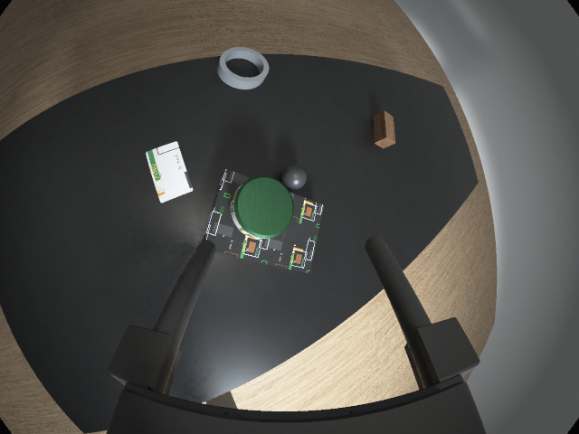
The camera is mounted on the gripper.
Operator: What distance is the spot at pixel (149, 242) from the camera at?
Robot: 27.1 centimeters.
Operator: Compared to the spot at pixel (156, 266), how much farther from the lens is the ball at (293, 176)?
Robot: 6.7 centimeters.
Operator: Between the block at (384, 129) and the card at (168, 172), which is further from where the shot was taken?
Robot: The block.
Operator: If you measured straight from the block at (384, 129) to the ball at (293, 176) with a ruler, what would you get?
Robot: 29.5 centimeters.
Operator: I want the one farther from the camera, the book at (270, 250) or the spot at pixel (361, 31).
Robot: The spot at pixel (361, 31).
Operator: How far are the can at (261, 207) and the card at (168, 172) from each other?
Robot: 15.6 centimeters.
